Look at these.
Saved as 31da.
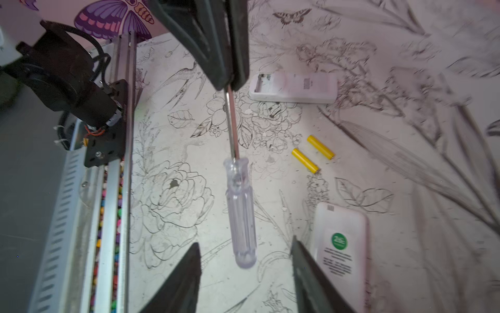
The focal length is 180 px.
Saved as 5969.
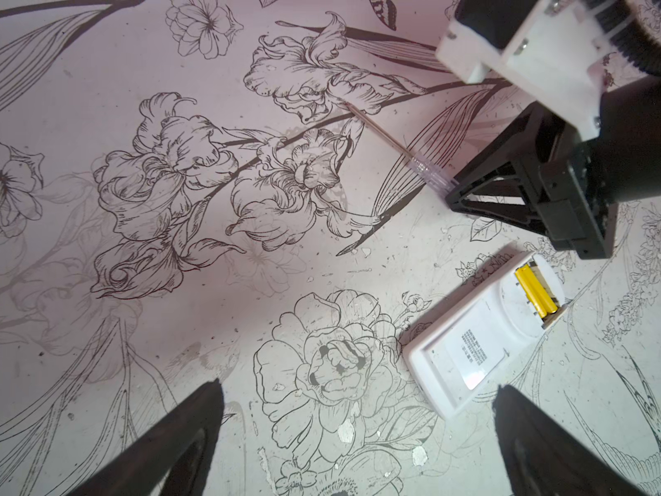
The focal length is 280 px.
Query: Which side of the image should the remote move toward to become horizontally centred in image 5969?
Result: Left
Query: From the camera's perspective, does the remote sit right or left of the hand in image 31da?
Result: Right
